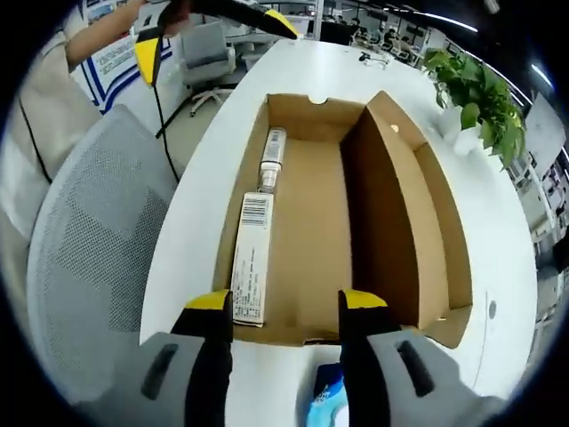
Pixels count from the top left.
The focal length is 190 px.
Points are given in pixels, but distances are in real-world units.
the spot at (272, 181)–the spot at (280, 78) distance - 42.8 cm
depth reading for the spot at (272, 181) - 23.5 cm
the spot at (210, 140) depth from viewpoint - 31.1 cm
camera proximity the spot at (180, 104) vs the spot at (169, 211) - the spot at (169, 211)
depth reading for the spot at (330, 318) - 17.4 cm
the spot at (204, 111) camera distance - 165.3 cm
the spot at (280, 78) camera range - 46.4 cm
